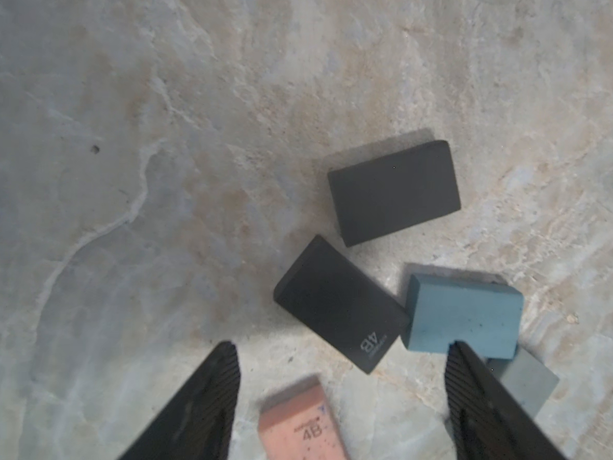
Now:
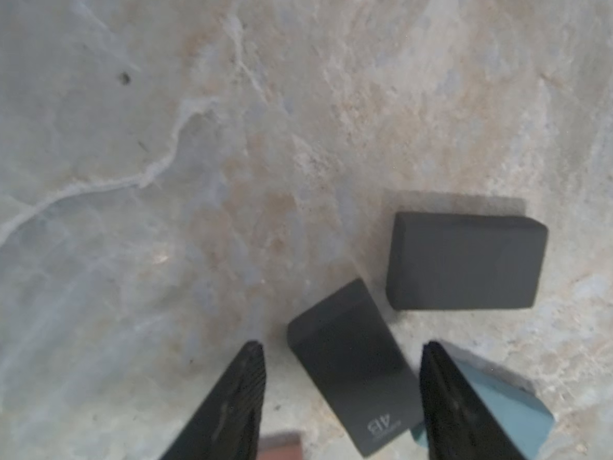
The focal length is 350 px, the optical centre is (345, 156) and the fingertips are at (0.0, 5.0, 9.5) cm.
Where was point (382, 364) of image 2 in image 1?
[353, 293]
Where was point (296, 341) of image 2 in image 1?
[280, 299]
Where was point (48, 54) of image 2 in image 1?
[40, 152]
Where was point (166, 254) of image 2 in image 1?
[165, 265]
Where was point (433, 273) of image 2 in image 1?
[366, 208]
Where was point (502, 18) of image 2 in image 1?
[354, 0]
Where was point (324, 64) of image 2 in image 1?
[232, 86]
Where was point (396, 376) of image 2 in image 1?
[368, 298]
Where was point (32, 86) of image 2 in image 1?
[36, 177]
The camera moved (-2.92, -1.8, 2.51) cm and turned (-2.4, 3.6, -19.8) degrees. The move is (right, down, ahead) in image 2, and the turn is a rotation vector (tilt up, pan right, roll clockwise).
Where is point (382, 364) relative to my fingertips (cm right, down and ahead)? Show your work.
Same point in image 1: (353, 293)
Lens distortion: small
Without the rotation = (353, 293) rotated by (2.4, -3.6, 19.8) degrees = (288, 268)
Shift in y = 268 - 364 = -96 px
Pixels from centre = 268 - 156 = 112 px
Depth = (focal length * move down - pixels from centre * move ahead) / shift = (350 * (-1.8) - 112 * 2.51) / (-96) = (-630 - 281.12) / (-96) = -911.12 / (-96) = 9.5 cm
Right of the camera ≈ 1.0 cm
Down from the camera ≈ 5.3 cm
Offset = (right, down, depth) - fingertips = (1.0, 5.3, 9.5) - (0.0, 5.0, 9.5) = (1.0, 0.3, 0.0) cm
Would the fingertips close on that exact spot? yes
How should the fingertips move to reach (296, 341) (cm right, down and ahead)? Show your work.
Same point in image 1: (280, 299)
Lens distortion: small
Without the rotation = (280, 299) rotated by (2.4, -3.6, 19.8) degrees = (216, 251)
Shift in y = 251 - 341 = -90 px
Pixels from centre = 251 - 156 = 95 px
Depth = (focal length * move down - pixels from centre * move ahead) / shift = (350 * (-1.8) - 95 * 2.51) / (-90) = (-630 - 238.45) / (-90) = -868.45 / (-90) = 9.6 cm
Right of the camera ≈ -1.3 cm
Down from the camera ≈ 4.8 cm
Offset = (right, down, depth) - fingertips = (-1.3, 4.8, 9.6) - (0.0, 5.0, 9.5) = (-1.3, -0.2, 0.1) cm
Would the fingertips close on that exact spot? yes
